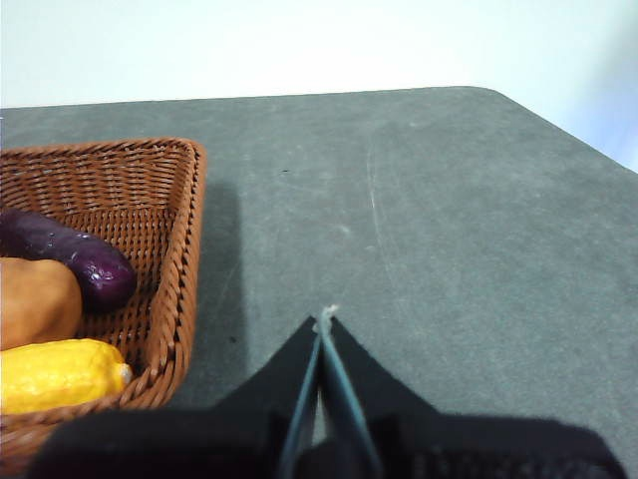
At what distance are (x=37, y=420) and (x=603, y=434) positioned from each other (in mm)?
260

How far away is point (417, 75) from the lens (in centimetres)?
73.3

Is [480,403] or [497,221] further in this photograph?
[497,221]

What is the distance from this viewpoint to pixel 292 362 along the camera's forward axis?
9.7cm

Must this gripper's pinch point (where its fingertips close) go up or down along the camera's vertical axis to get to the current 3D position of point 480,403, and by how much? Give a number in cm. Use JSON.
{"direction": "down", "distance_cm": 6.4}

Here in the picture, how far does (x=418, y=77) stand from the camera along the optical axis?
2.413ft

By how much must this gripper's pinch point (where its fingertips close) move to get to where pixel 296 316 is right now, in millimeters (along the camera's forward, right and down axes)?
(167, -20, 27)

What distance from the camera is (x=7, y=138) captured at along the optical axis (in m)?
0.56

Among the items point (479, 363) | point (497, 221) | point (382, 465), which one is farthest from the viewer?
point (497, 221)

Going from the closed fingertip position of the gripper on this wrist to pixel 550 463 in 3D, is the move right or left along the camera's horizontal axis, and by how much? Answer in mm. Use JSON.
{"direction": "right", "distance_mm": 27}

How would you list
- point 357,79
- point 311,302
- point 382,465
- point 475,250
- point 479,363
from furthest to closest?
1. point 357,79
2. point 475,250
3. point 311,302
4. point 479,363
5. point 382,465

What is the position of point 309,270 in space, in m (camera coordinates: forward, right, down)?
(0.342, -0.013, 0.025)

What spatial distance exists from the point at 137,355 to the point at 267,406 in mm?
214

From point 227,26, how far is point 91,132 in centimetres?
24.0

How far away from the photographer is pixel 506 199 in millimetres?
435

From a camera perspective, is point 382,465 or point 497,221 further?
point 497,221

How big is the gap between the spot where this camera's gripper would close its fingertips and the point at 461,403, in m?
0.15

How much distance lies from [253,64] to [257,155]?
230 mm

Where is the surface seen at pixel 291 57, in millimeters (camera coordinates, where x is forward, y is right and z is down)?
(684, -54, -274)

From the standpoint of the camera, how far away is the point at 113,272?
273mm

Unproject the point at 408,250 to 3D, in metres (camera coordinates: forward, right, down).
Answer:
(0.364, 0.066, 0.011)

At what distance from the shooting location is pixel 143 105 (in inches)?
26.22

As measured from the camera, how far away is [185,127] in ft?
1.96

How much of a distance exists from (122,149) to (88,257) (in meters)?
0.14

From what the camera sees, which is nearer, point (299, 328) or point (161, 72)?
point (299, 328)

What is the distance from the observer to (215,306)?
308 millimetres

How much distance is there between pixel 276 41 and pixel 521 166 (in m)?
0.40
